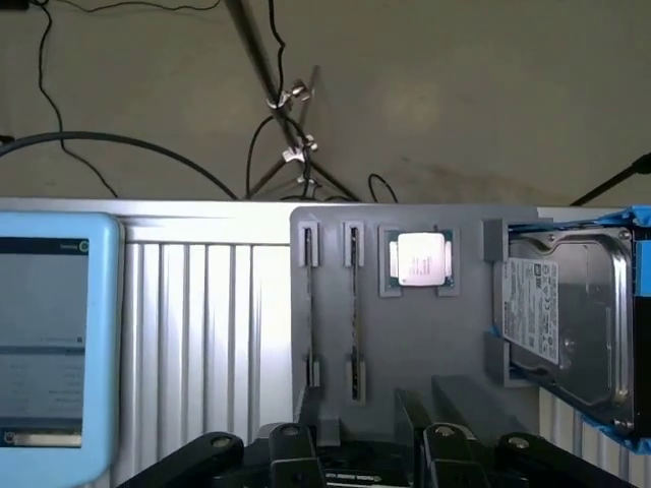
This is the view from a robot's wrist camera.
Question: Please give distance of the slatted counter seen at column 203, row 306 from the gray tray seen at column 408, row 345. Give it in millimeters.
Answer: 176 millimeters

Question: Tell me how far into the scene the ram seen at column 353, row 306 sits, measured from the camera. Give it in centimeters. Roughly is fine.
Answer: 33 centimeters

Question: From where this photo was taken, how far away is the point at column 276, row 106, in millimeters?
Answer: 515 millimeters

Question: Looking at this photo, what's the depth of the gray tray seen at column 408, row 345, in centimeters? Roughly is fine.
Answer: 33 centimeters

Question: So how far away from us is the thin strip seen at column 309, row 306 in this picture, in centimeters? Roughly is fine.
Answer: 31 centimeters

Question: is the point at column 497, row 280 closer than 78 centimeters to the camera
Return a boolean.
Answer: true

